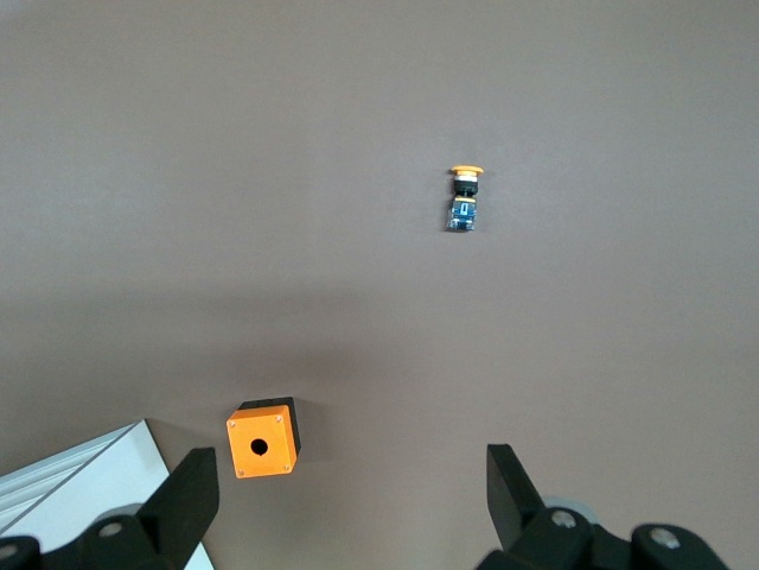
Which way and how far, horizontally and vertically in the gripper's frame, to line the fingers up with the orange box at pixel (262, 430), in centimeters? 13 centimeters to the left and 16 centimeters down.
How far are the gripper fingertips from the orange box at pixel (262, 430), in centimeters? 44 centimeters.
